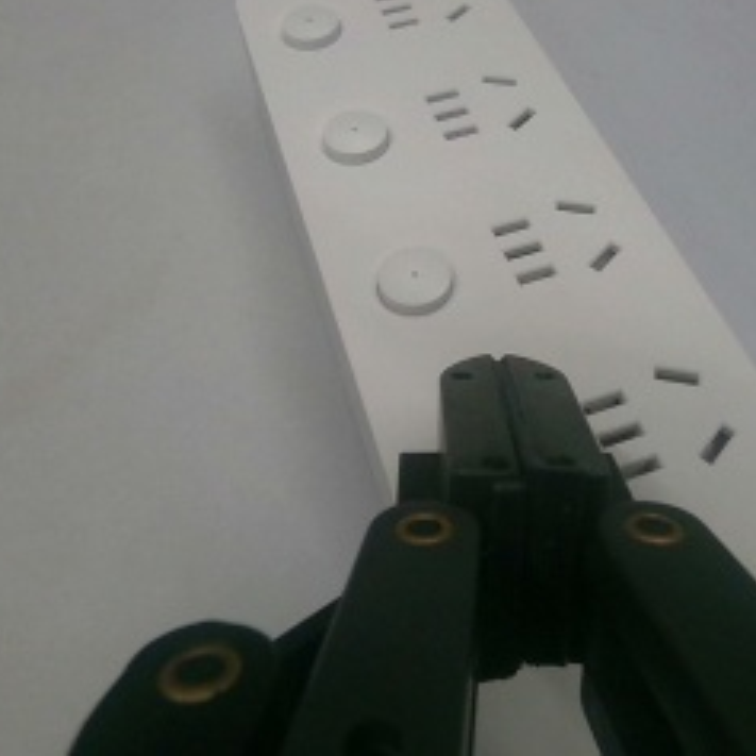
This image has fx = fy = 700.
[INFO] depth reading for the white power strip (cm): 13.4
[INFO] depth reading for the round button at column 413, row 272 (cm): 13.1
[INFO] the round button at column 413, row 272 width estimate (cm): 1.4
